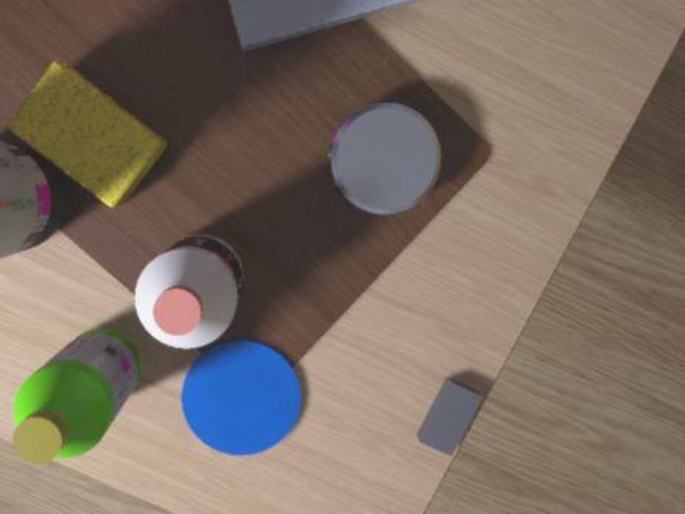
The range from the camera to the sponge located at (87, 134) is 19.5 inches.
The camera sees the block located at (450, 416) at a depth of 22.8 inches.
The surface at (164, 292) has a depth from the camera of 16.3 inches.
As for the surface at (33, 379) and the surface at (84, 307), the farther away is the surface at (84, 307).
From the block located at (450, 416) to the sponge located at (87, 134) it is 14.5 inches.
